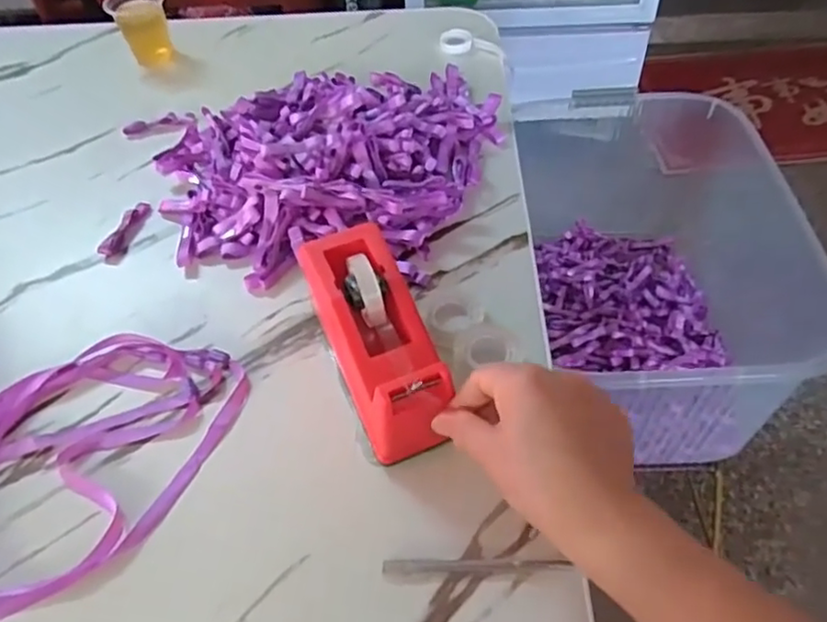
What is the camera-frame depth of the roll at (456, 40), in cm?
71.3
